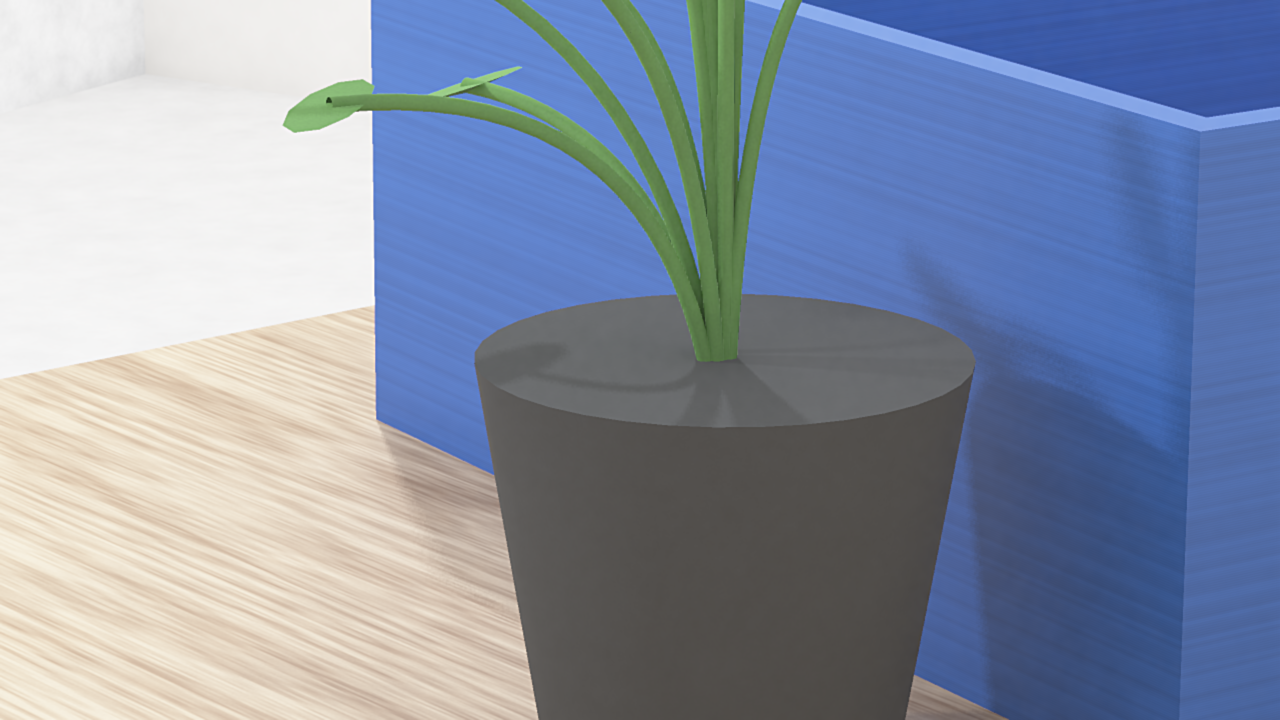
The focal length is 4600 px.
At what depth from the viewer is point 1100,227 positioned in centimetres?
113.6

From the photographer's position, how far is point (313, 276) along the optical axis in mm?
4290

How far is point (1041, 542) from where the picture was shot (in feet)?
3.86

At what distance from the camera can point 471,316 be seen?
55.35 inches

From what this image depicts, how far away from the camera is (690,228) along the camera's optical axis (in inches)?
50.96

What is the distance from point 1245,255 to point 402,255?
0.39 m

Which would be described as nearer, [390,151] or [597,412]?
[597,412]

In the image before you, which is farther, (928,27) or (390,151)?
(928,27)

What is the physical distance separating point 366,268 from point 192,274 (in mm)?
163

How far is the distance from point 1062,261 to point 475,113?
167 millimetres

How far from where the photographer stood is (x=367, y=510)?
137.3 cm

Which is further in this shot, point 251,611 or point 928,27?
point 928,27

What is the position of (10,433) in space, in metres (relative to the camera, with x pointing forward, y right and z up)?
(1.450, -0.199, -0.023)

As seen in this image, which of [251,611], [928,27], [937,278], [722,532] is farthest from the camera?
[928,27]

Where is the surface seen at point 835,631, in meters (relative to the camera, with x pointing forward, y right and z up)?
(1.097, 0.047, -0.065)

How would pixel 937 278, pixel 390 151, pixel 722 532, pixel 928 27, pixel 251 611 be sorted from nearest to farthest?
pixel 722 532, pixel 937 278, pixel 251 611, pixel 390 151, pixel 928 27

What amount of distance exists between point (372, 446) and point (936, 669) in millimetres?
274

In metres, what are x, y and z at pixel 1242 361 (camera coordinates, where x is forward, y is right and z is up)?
(1.123, 0.147, 0.000)

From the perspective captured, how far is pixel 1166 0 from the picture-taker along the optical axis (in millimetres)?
1593

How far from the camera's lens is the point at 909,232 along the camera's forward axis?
1.21 meters

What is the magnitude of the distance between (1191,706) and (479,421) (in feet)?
1.10

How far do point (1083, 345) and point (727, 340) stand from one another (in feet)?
0.31

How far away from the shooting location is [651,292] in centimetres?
131.7
